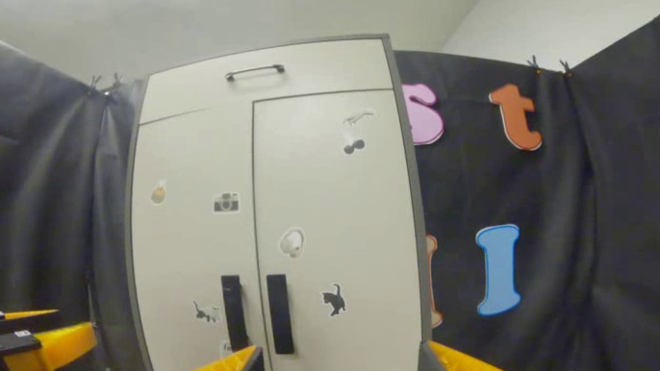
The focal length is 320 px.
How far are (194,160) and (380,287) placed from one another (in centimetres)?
40.4

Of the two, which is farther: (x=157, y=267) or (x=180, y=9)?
(x=180, y=9)

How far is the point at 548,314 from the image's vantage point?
2.483 feet

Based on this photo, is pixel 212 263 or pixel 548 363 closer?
pixel 212 263

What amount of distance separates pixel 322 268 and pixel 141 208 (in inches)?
14.07

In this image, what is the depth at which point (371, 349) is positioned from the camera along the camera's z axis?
0.426 meters

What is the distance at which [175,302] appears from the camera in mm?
454

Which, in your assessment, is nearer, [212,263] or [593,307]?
[212,263]

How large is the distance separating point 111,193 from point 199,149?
1.810ft

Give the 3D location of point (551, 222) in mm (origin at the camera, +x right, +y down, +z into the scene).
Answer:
(730, 114, 821)

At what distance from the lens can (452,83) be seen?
0.926 meters

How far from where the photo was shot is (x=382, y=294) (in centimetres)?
44.9

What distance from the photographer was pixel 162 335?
43.9cm

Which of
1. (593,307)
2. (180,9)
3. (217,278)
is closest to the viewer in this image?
(217,278)

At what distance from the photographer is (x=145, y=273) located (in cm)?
46.9

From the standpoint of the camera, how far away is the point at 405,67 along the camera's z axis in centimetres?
94.3

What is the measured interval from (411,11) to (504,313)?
7.127 ft

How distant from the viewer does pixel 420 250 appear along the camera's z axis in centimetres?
46.7

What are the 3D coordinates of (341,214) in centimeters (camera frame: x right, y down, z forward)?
(1.7, 5.2, 48.2)

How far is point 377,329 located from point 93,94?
1.172m

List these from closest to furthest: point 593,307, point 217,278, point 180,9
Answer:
point 217,278 < point 593,307 < point 180,9

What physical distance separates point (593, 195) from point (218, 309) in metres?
1.207

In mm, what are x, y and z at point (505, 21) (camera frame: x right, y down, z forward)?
(1018, -1156, 1383)
